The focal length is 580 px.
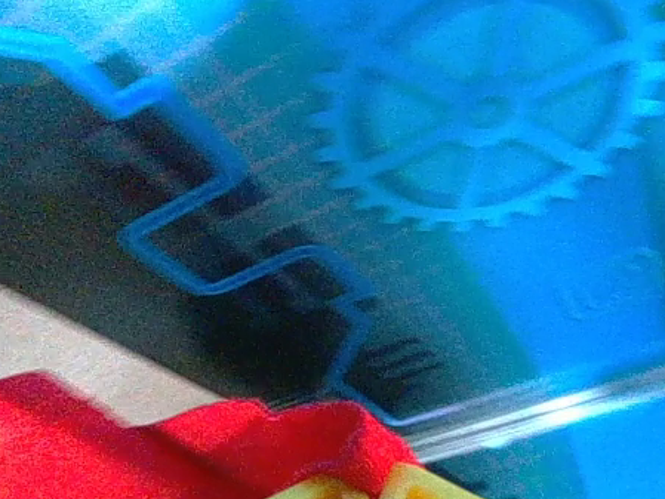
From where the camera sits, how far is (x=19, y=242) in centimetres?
53.8

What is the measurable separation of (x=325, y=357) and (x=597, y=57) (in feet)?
1.578

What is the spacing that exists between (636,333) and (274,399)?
516 millimetres

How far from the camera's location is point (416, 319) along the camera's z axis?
699mm

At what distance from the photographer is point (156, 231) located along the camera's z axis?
21.41 inches

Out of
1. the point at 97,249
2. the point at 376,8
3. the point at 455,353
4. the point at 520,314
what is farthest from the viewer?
the point at 455,353

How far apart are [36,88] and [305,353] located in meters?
0.438

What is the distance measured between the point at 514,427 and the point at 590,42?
671 mm

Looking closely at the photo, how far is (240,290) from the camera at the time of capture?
626 mm

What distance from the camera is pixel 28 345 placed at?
0.586 metres

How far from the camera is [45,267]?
1.862ft

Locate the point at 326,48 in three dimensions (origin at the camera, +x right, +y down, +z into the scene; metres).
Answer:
(-0.004, -0.141, 0.414)

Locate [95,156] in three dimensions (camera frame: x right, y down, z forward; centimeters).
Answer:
(-18.7, -7.3, 47.2)

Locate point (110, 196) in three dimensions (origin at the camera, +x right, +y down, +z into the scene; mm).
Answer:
(-189, -45, 505)

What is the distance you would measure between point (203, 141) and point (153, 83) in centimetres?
6.0

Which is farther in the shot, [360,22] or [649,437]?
[649,437]

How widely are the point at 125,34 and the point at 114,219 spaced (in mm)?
183

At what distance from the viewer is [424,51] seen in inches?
16.57

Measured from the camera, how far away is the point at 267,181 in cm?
50.8

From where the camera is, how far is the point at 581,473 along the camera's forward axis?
0.834 m

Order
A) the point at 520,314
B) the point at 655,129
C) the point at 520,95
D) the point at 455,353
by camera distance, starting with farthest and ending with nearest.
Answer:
the point at 455,353 > the point at 520,314 > the point at 655,129 > the point at 520,95

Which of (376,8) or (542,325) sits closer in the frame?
(376,8)

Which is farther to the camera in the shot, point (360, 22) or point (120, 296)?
point (120, 296)
